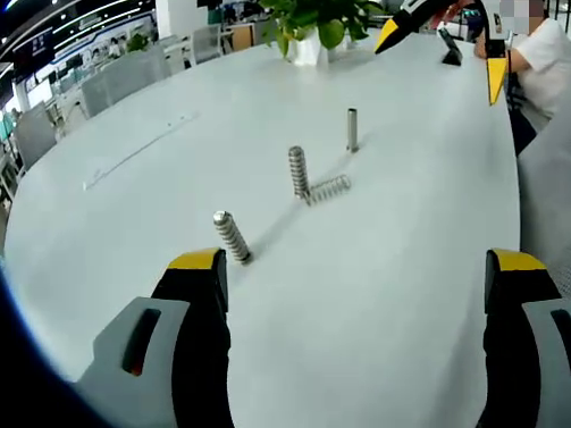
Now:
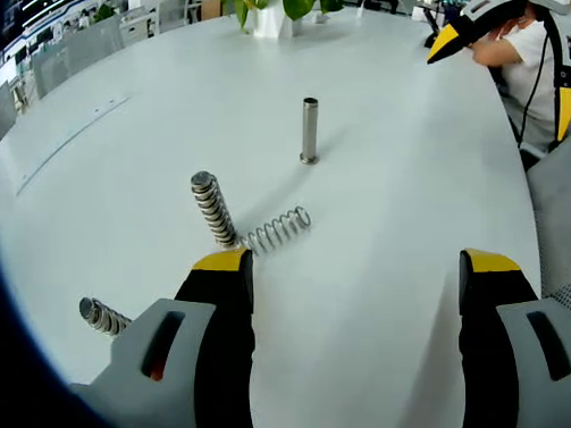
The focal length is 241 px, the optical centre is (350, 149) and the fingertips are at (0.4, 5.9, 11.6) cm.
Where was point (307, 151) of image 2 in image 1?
[351, 144]
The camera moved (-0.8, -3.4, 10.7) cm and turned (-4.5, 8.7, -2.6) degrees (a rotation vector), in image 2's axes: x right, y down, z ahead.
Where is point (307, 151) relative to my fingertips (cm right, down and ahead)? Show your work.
In image 1: (351, 144)
Lens distortion: small
With the camera's turn undone = (351, 144) rotated by (4.5, -8.7, 2.6) degrees = (315, 124)
Disparity in y = 124 - 151 = -27 px
Pixels from centre = 124 - 149 = -25 px
Depth = (focal length * move down - pixels from centre * move ahead) / disparity = (241 * (-3.4) - (-25) * 10.7) / (-27) = (-819.4 - (-267.5)) / (-27) = -551.9 / (-27) = 20.4 cm
Right of the camera = (x - centre x) * depth / focal length = (307 - 350) * 20.4 / 241 = -3.6 cm
Down from the camera = (y - centre y) * depth / focal length = (151 - 149) * 20.4 / 241 = 0.2 cm
From the fingertips = (right, down, depth) - fingertips = (-3.6, 0.2, 20.4) - (0.4, 5.9, 11.6) = (-4.0, -5.7, 8.8) cm
Is that point where the fingertips would close? no
